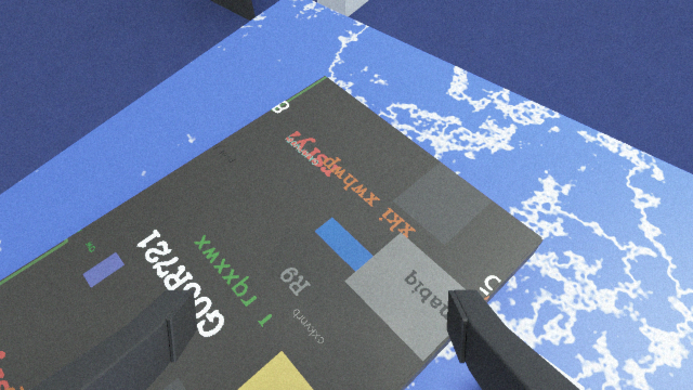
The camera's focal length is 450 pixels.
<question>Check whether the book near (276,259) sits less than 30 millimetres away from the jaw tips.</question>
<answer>No</answer>
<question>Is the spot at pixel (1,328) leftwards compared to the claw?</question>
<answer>Yes</answer>
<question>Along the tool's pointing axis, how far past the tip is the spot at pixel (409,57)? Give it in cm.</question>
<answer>Approximately 18.2 centimetres.</answer>
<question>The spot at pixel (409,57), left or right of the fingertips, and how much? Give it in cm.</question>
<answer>Looks like 4.8 centimetres right.</answer>
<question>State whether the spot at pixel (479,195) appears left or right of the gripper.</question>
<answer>I'd say right.</answer>
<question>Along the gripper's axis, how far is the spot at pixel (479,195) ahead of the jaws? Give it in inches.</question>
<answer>3.2 inches from the fingertips.</answer>
